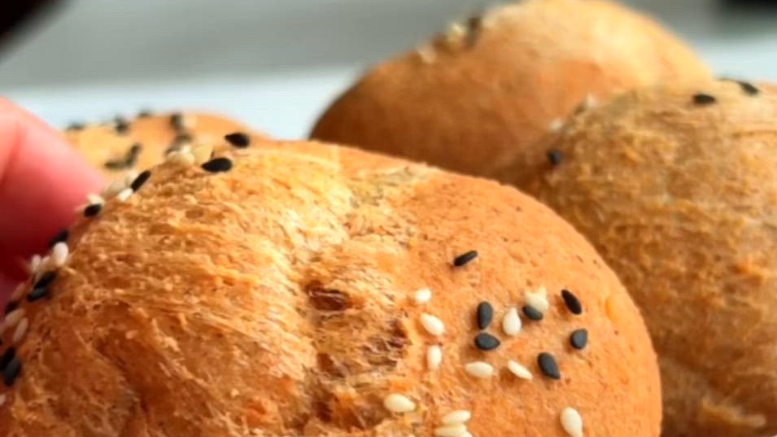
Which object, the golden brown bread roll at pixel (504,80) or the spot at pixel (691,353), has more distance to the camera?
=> The golden brown bread roll at pixel (504,80), it's more distant.
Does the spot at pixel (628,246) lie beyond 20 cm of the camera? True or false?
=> True
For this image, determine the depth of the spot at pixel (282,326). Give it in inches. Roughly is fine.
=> About 15 in.
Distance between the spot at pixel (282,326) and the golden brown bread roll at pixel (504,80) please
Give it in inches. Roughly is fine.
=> Close to 6 in.
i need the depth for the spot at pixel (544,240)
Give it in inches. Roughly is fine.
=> 16 in or so.
